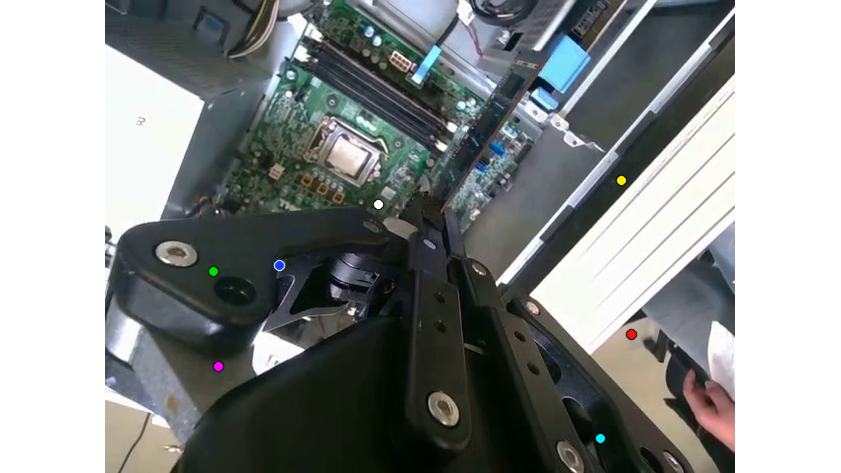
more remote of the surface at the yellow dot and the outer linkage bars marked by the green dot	the surface at the yellow dot
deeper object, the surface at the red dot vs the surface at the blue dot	the surface at the red dot
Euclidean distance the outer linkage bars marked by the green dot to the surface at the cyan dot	8.7 centimeters
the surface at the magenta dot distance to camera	6.4 centimeters
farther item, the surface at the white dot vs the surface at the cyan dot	the surface at the white dot
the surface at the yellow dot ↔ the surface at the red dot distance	178.0 centimeters
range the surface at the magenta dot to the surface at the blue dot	2.3 centimeters
